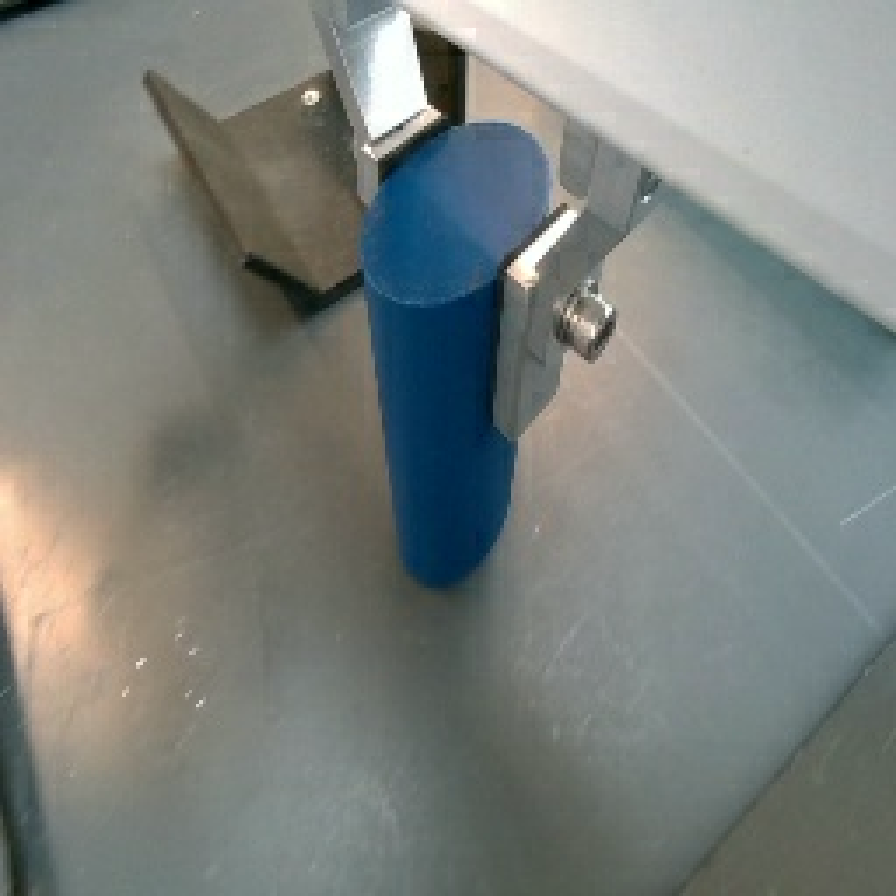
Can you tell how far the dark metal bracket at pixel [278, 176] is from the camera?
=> 27.4 cm
